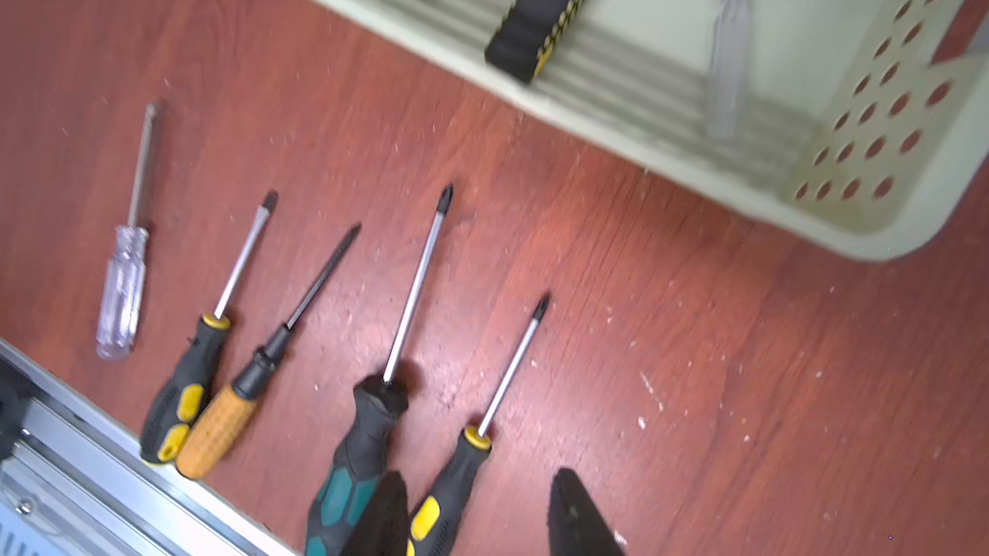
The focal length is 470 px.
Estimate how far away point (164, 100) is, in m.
0.271
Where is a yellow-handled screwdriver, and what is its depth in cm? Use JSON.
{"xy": [220, 426], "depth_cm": 25.1}
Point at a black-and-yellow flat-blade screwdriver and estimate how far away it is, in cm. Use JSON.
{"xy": [543, 10], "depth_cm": 20.1}
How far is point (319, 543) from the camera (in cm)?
23.2
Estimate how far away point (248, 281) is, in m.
0.264
